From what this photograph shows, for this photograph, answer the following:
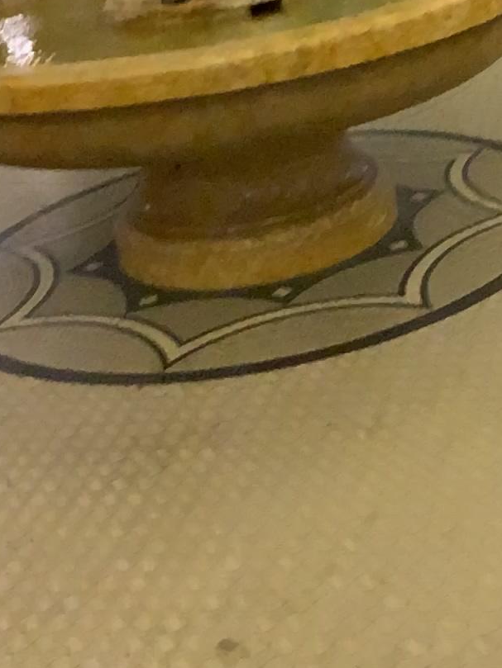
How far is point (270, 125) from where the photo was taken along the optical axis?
3.12 meters

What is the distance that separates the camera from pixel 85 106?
3.04 m

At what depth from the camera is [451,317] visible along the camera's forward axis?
3.33m

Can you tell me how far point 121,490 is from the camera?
2878 millimetres

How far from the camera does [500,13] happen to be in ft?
10.9

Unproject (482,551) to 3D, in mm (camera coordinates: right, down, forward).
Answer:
(419, 392, 2432)

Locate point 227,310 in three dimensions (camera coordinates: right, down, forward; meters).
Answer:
(-0.06, -0.06, 3.58)

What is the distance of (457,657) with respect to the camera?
7.20ft

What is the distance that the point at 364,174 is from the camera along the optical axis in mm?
4221

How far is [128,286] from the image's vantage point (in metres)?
3.86

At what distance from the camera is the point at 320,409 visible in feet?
9.95
